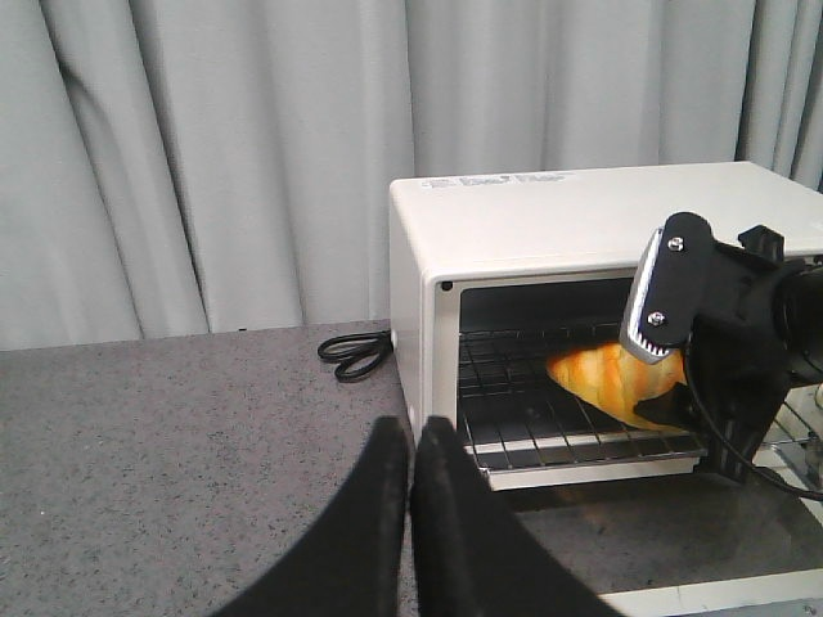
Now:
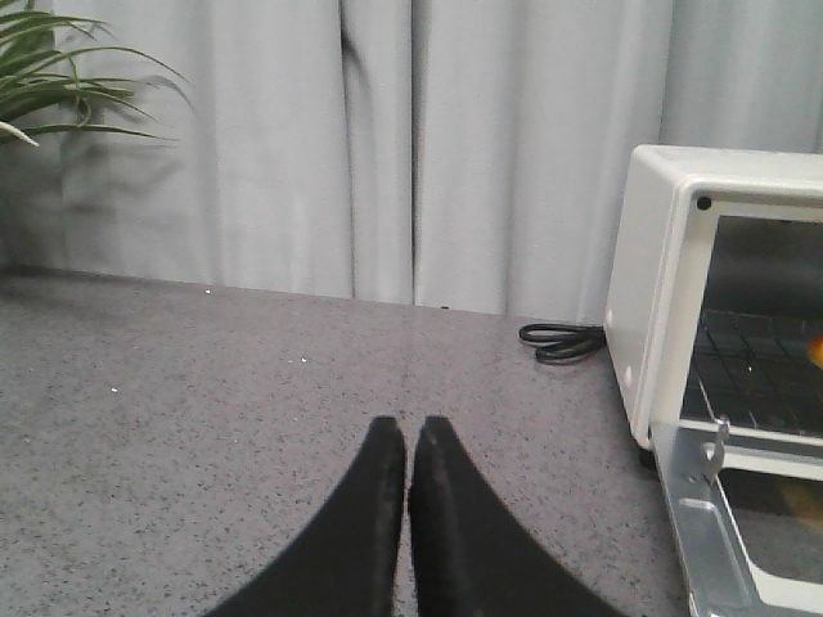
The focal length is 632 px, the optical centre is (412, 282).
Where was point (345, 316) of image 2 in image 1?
[137, 367]
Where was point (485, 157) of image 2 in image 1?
[253, 183]
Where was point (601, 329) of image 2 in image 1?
[389, 337]
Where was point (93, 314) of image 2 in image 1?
out of view
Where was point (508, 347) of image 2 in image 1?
[310, 369]
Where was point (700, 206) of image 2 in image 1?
[444, 288]
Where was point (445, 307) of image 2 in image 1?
[243, 329]
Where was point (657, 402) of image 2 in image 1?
hidden
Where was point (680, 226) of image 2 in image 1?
[430, 308]
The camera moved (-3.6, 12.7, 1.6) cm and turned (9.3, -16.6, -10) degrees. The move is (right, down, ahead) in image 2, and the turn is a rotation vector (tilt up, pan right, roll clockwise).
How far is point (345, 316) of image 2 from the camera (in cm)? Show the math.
Same point in image 1: (137, 367)
Lens distortion: small
Corrected for the turn = (137, 367) rotated by (-9.3, 16.6, 10) degrees = (312, 432)
Disparity in y = 432 - 316 = 116 px
Pixels from centre = 432 - 282 = 150 px
Depth = (focal length · move down - pixels from centre · move ahead) / disparity = (632 · 12.7 - 150 · 1.6) / 116 = (8026.4 - 240) / 116 = 7786.4 / 116 = 67.1 cm
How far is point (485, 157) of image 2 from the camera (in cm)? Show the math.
Same point in image 1: (253, 183)
Lens distortion: small
Corrected for the turn = (253, 183) rotated by (-9.3, 16.6, 10) degrees = (450, 279)
Disparity in y = 279 - 157 = 122 px
Pixels from centre = 279 - 282 = -3 px
Depth = (focal length · move down - pixels from centre · move ahead) / disparity = (632 · 12.7 - (-3) · 1.6) / 122 = (8026.4 - (-4.8)) / 122 = 8031.2 / 122 = 65.8 cm
